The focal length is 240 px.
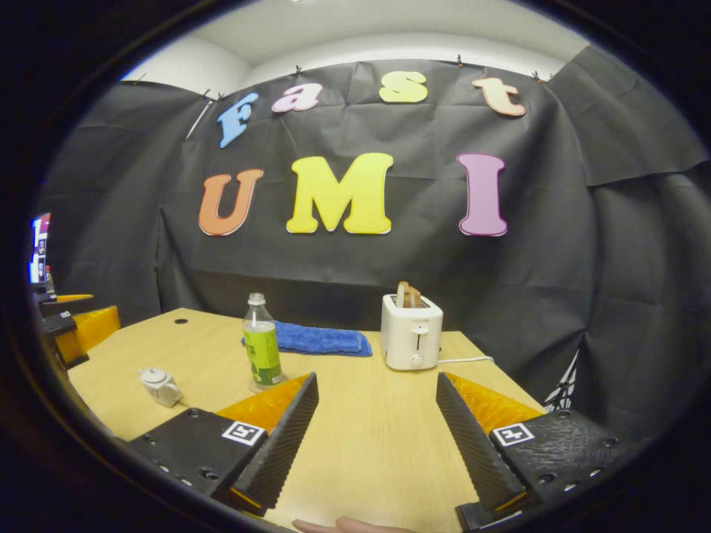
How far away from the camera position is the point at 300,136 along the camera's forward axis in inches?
31.94

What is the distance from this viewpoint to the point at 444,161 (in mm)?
672

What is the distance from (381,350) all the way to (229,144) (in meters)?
1.221

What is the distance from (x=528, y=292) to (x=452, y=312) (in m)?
0.263

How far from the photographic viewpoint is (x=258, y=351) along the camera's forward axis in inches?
14.40

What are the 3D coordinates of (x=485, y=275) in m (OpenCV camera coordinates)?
(0.392, 0.028, 0.645)

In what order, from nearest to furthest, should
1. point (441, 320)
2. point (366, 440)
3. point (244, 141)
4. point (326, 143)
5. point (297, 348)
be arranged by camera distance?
point (366, 440), point (441, 320), point (297, 348), point (326, 143), point (244, 141)

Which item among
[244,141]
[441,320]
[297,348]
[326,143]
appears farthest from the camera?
[244,141]

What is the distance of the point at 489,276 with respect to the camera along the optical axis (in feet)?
2.105

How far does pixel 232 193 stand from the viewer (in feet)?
2.911

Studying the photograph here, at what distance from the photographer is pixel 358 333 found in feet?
2.334

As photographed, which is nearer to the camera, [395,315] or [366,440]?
[366,440]

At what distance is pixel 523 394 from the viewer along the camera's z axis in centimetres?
31.1

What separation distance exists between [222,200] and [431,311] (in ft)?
3.171

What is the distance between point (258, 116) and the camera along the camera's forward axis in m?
0.884

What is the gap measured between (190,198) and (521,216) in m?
1.414

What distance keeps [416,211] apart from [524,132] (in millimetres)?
571

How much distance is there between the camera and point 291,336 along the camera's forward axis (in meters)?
0.634

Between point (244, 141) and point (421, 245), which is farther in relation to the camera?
point (244, 141)

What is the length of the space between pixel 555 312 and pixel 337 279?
742 millimetres

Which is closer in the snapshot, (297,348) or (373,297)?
(297,348)

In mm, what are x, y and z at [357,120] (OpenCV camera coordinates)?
(-13, -645, 765)

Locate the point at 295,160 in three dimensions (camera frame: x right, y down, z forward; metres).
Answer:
(-0.239, -0.459, 0.812)
